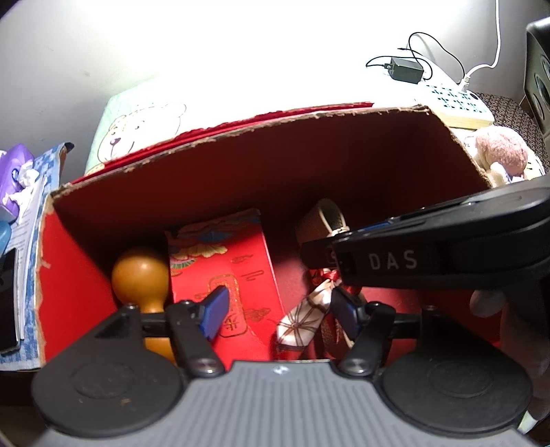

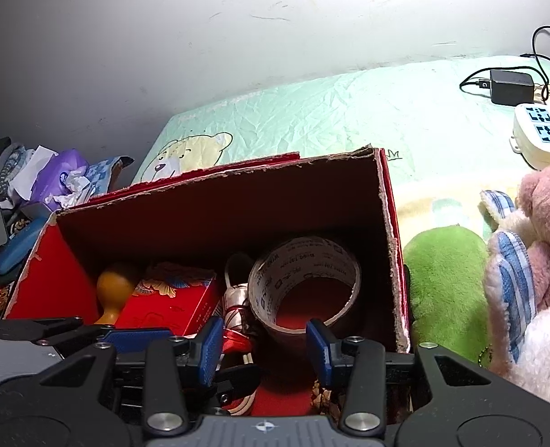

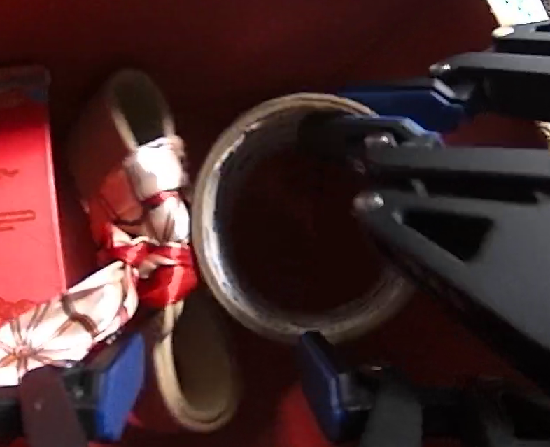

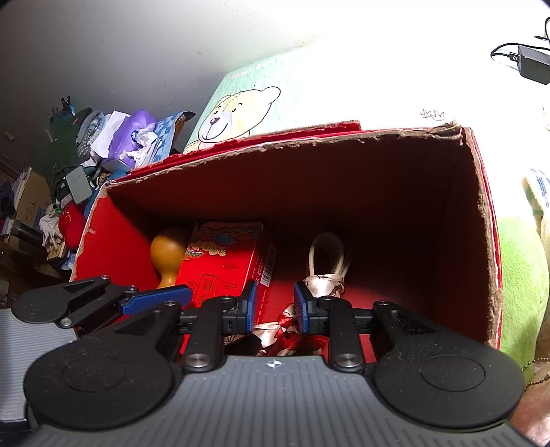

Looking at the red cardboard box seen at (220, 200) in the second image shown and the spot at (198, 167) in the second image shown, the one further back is the spot at (198, 167) in the second image shown.
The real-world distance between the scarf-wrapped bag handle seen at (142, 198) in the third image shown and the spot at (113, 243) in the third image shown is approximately 0.7 inches.
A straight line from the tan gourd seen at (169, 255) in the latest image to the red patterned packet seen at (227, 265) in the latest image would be 2.8 inches long.
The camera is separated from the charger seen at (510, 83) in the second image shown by 13.7 inches.
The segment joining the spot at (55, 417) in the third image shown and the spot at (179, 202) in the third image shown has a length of 3.7 inches.
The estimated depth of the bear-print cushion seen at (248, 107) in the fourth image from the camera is 15.5 inches.
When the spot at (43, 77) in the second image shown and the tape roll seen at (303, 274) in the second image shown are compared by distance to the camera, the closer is the tape roll seen at (303, 274) in the second image shown.
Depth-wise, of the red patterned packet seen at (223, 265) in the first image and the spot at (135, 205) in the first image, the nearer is the spot at (135, 205) in the first image.
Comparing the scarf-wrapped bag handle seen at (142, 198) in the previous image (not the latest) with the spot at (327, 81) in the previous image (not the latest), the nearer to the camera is the scarf-wrapped bag handle seen at (142, 198) in the previous image (not the latest).
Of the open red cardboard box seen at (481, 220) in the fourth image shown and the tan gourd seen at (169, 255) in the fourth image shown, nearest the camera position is the open red cardboard box.
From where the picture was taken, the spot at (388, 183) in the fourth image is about 5.2 inches away.
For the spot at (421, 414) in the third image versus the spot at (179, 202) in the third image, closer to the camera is the spot at (421, 414) in the third image.
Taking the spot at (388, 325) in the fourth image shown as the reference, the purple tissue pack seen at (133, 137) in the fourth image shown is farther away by 17.4 inches.
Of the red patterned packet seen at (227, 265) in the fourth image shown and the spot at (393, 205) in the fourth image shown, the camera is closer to the spot at (393, 205) in the fourth image shown.
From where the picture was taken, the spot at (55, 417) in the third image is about 3.1 inches away.
